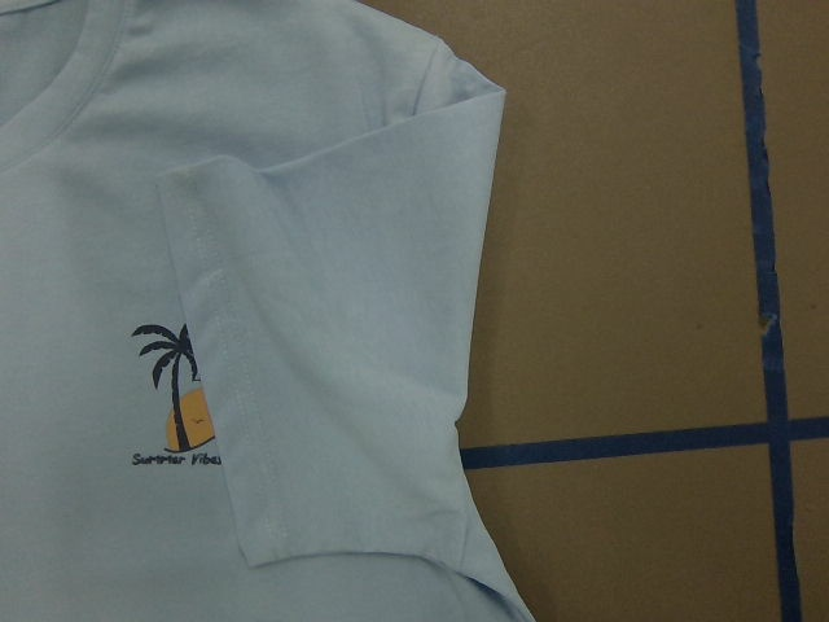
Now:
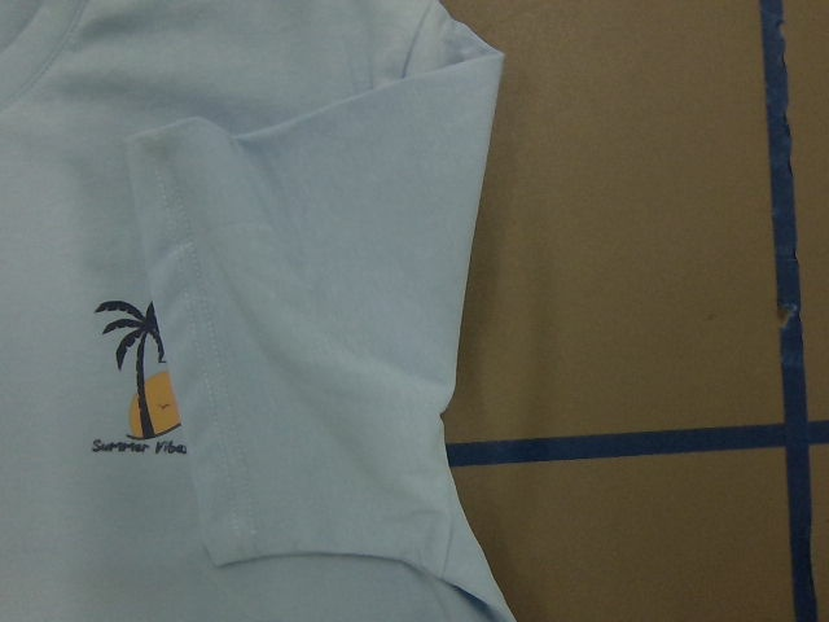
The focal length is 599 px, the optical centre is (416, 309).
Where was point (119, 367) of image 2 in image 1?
[156, 386]
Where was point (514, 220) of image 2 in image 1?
[518, 242]
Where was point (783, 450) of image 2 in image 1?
[766, 446]
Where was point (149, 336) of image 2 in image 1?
[183, 356]
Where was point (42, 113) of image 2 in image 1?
[77, 152]
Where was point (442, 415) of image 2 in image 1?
[456, 423]
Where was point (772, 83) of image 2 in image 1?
[750, 111]
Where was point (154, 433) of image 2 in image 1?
[190, 446]
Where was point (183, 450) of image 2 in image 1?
[217, 461]
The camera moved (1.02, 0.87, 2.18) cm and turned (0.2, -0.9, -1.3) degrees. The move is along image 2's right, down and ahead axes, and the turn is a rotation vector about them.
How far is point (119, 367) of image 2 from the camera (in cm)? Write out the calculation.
In image 1: (156, 386)
Lens distortion: small
Corrected for the turn = (156, 386) rotated by (-0.2, 0.9, 1.3) degrees = (165, 382)
Parallax in x = 165 - 119 = 46 px
Pixels from centre = 165 - 416 = -251 px
Depth = (focal length * move right - pixels from centre * move ahead) / parallax = (599 * 1.02 - (-251) * 2.18) / 46 = (610.98 - (-547.18)) / 46 = 1158.16 / 46 = 25.2 cm
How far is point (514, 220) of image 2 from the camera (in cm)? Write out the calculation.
In image 1: (518, 242)
Lens distortion: small
Corrected for the turn = (518, 242) rotated by (-0.2, 0.9, 1.3) degrees = (529, 246)
Parallax in y = 246 - 220 = 26 px
Pixels from centre = 246 - 309 = -63 px
Depth = (focal length * move down - pixels from centre * move ahead) / parallax = (599 * 0.87 - (-63) * 2.18) / 26 = (521.13 - (-137.34)) / 26 = 658.47 / 26 = 25.3 cm
